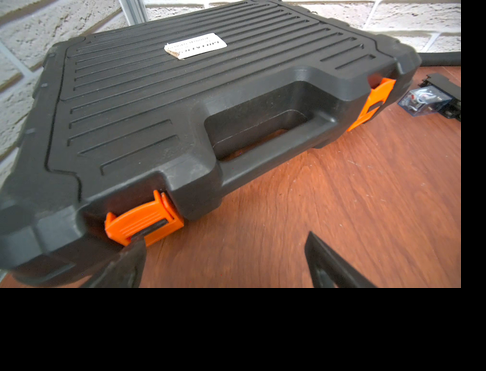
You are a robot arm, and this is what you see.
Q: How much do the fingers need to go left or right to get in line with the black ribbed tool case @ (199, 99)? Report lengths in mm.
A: left: 20
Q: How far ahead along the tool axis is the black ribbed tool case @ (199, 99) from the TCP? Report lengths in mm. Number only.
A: 73
